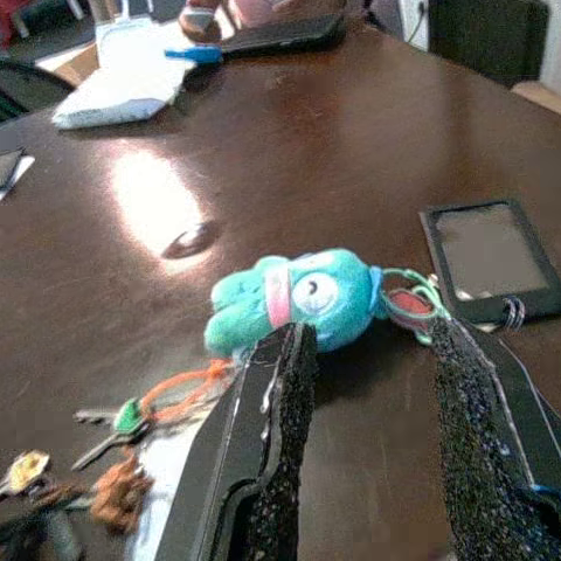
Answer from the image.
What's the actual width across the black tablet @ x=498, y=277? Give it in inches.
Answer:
about 2.4 inches
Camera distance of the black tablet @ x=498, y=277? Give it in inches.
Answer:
about 10.2 inches
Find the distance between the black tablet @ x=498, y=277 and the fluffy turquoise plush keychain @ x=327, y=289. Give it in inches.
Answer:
about 3.8 inches
